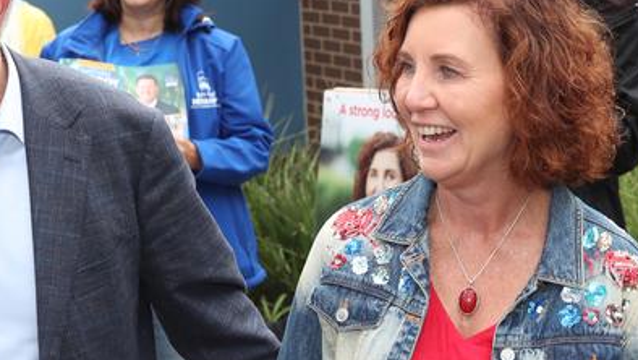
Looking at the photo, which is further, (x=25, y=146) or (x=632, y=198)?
(x=632, y=198)

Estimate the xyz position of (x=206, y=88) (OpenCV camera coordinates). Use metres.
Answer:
(-0.41, -0.33, 6.01)

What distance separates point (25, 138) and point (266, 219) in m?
5.91

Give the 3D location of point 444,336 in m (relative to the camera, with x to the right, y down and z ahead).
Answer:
(0.22, 0.27, 2.88)

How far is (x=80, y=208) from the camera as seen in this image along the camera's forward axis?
327cm

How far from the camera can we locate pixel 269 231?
917 centimetres

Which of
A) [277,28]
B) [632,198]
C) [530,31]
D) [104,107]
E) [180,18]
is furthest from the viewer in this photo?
[277,28]

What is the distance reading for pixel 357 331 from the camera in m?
2.94

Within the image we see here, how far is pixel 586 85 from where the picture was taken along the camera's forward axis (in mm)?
2900

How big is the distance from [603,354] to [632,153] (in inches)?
91.8

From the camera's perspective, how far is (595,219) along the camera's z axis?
2937 millimetres

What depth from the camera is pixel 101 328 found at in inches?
130

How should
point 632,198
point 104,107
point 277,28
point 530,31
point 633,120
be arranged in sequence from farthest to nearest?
1. point 277,28
2. point 632,198
3. point 633,120
4. point 104,107
5. point 530,31

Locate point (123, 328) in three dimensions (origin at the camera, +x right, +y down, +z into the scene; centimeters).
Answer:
(-39, 30, 335)

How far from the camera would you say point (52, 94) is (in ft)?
11.1

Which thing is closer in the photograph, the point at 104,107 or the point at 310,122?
the point at 104,107

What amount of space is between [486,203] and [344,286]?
0.29 metres

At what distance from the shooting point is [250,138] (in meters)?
6.08

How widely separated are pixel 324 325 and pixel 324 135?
406cm

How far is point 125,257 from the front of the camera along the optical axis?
335 cm

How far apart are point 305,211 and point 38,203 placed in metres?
5.86

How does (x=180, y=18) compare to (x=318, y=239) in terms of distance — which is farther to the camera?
(x=180, y=18)

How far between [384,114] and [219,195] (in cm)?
93
